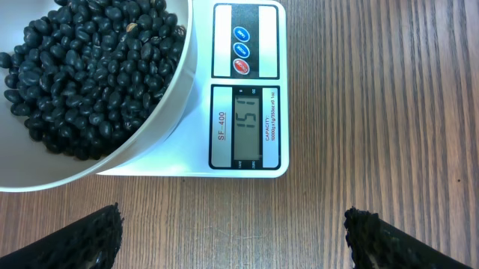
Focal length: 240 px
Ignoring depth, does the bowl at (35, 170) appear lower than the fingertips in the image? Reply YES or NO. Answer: NO
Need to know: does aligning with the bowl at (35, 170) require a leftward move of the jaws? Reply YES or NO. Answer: YES
